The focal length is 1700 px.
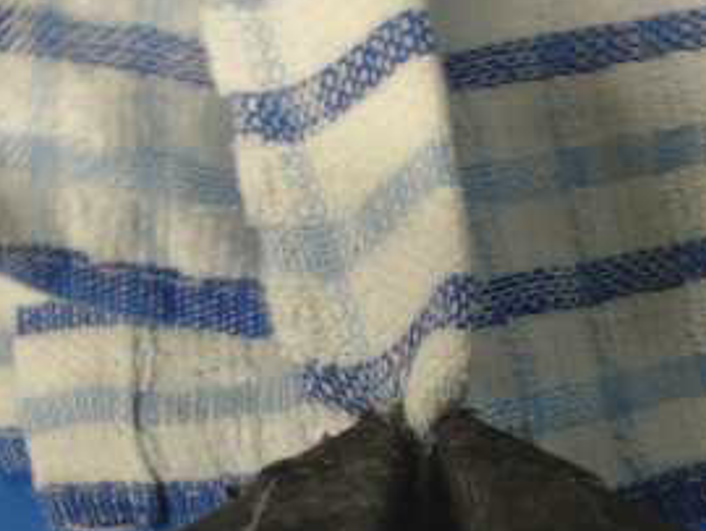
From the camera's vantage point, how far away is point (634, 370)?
196 millimetres

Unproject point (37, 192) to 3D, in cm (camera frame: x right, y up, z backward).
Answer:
(-3.5, 0.8, -19.1)

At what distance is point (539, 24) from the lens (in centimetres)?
20.2

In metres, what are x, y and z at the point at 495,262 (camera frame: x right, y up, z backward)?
(0.017, 0.000, -0.197)

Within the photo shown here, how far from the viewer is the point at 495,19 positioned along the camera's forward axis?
202 millimetres

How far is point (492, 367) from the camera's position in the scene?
0.195 metres

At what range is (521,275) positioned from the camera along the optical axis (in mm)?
197

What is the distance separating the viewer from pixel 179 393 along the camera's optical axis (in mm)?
194

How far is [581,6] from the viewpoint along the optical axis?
202 mm

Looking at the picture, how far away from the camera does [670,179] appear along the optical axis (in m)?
0.199

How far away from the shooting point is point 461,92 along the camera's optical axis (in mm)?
200
